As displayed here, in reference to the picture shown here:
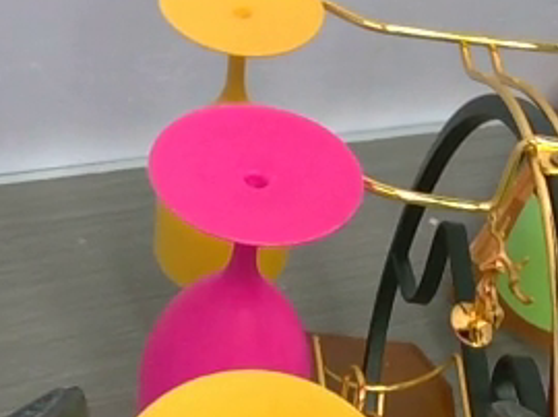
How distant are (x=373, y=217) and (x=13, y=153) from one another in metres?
0.29

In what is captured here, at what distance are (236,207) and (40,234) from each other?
1.222ft

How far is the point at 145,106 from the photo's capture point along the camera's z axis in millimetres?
669

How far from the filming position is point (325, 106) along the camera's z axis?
28.96 inches

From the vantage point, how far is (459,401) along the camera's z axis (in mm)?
549

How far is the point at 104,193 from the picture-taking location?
2.131 feet

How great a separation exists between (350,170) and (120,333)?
31.0 centimetres

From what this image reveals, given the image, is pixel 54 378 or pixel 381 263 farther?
pixel 381 263

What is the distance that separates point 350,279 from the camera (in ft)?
2.03

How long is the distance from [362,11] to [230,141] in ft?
1.35

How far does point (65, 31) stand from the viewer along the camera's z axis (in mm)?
602

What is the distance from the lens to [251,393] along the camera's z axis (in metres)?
0.21

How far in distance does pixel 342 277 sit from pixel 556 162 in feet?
1.15

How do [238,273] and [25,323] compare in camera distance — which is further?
[25,323]

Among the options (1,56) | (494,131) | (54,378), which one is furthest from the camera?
(494,131)

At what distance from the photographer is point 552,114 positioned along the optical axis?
0.31 meters

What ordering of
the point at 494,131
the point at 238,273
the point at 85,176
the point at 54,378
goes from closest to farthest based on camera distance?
the point at 238,273
the point at 54,378
the point at 85,176
the point at 494,131

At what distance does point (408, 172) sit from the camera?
28.47 inches

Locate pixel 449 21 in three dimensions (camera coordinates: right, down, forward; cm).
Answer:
(14.6, -15.8, 71.6)

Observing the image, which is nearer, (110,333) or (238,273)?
(238,273)

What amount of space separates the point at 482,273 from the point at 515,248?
16.1 centimetres

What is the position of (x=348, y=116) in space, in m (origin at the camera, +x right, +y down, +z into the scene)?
(0.063, -0.082, 0.754)

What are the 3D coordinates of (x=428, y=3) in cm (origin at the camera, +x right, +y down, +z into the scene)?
(12.5, -16.8, 69.6)
